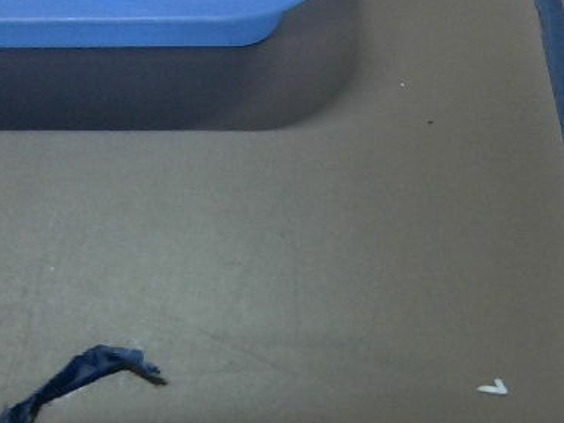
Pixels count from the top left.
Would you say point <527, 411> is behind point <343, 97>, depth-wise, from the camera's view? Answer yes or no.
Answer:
No.
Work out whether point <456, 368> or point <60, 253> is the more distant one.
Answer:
It would be point <60, 253>.
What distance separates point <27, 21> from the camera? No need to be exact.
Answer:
The depth is 8 inches.
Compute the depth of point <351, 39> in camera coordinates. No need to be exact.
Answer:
10 inches, roughly.
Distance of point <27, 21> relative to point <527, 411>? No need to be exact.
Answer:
The distance is about 7 inches.
